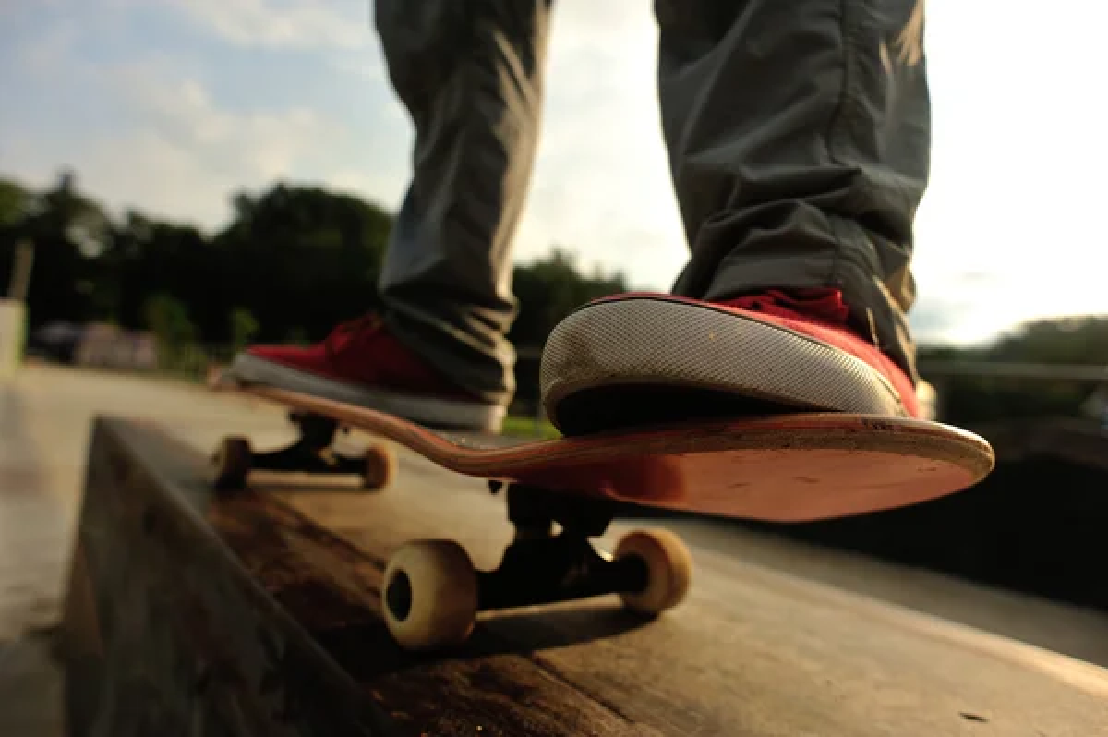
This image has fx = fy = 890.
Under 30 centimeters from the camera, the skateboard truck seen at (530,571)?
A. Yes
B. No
B. No
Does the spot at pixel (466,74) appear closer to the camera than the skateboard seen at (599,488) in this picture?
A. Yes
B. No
B. No
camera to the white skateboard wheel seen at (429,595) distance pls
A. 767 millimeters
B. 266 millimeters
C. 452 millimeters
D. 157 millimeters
C. 452 millimeters
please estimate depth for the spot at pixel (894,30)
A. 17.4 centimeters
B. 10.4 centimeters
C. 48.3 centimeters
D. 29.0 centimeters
C. 48.3 centimeters
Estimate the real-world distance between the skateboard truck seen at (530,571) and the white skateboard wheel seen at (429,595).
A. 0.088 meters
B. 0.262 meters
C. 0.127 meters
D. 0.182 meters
A. 0.088 meters
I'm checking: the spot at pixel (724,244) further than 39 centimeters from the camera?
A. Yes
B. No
A. Yes
